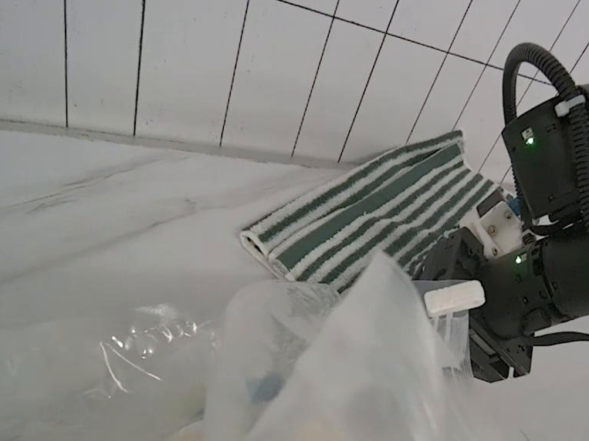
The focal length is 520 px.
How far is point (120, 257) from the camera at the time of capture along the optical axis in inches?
16.48

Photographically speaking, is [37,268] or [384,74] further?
[384,74]

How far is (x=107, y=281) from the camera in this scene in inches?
15.76

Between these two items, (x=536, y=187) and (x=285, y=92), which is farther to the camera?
(x=285, y=92)

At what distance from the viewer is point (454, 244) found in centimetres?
35.2

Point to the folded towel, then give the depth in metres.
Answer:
(364, 207), 0.521 metres

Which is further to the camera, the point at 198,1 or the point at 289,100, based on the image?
the point at 289,100

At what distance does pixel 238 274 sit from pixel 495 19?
0.36 meters

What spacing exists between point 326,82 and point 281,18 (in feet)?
0.24

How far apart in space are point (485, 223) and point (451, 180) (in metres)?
0.23

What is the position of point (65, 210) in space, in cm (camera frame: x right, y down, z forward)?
(-15.7, -0.2, 43.6)

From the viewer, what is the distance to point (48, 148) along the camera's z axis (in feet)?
1.57

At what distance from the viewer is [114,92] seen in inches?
20.66

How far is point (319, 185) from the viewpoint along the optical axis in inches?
21.73

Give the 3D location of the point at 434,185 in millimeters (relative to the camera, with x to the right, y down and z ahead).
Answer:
(162, -38, 584)

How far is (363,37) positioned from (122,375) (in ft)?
1.16

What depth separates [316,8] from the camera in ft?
1.65

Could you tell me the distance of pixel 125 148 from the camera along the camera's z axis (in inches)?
19.92
